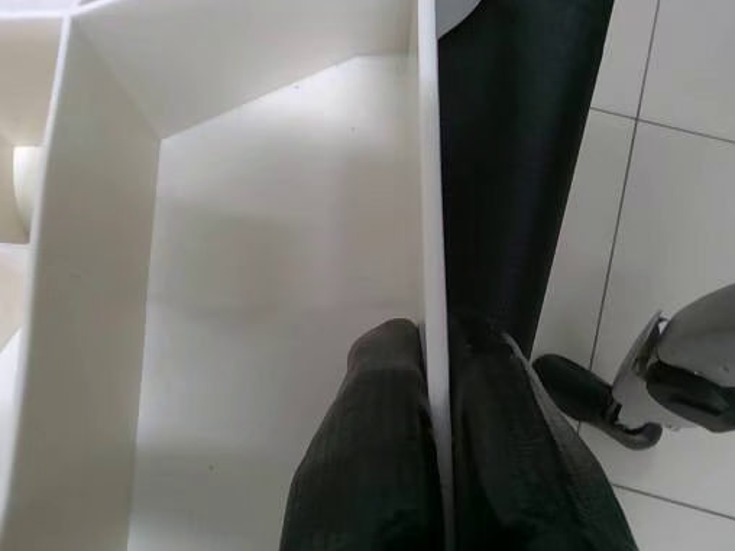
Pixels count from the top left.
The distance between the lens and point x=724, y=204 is 848 millimeters.
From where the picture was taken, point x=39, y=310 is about 110 millimeters away.
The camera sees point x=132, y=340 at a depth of 137 millimeters.
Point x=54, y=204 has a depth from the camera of 120 millimeters.
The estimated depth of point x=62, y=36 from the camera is 134 millimeters.
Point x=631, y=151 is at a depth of 872 millimeters.
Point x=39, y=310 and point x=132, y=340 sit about 30 millimeters from each other.
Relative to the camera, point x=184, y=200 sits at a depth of 153 millimeters.
